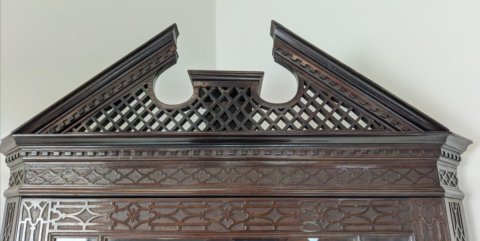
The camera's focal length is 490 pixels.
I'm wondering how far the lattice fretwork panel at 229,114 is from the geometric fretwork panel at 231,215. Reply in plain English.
Looks like 226 millimeters.
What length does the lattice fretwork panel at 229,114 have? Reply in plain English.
It comes to about 700 millimeters.
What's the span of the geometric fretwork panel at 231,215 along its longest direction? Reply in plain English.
About 727 millimeters, I think.
